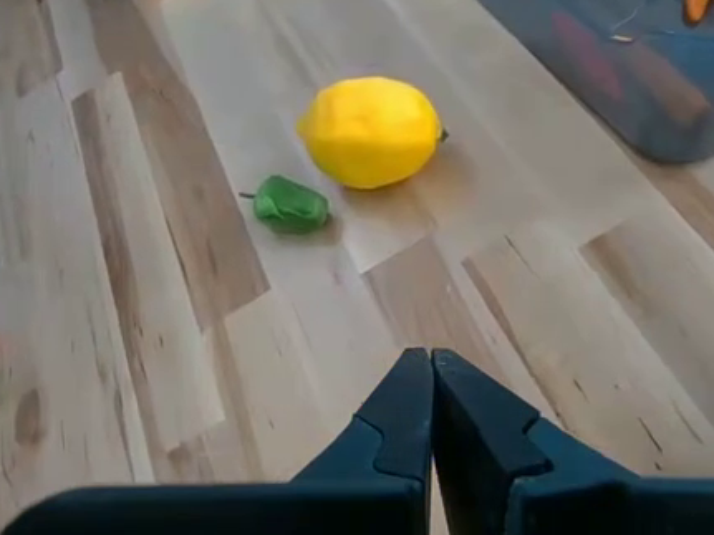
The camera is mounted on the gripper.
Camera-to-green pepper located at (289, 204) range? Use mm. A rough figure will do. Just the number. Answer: 270
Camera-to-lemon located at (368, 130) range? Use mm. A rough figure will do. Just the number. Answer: 239
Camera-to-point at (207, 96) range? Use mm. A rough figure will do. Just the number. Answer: 352
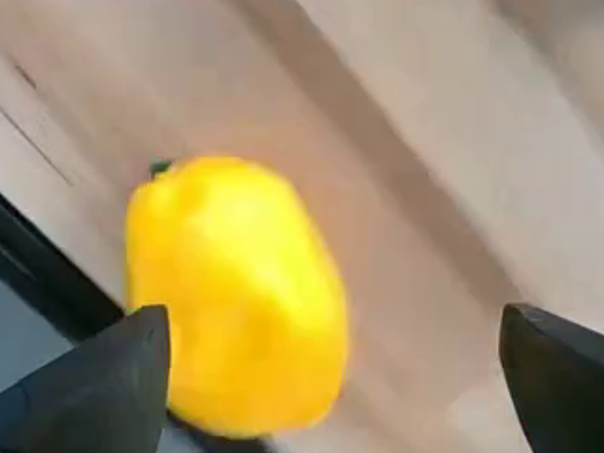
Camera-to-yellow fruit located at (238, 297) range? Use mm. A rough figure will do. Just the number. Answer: 128
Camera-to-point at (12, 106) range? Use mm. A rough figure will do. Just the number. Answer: 156
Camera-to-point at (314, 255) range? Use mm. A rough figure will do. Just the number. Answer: 138
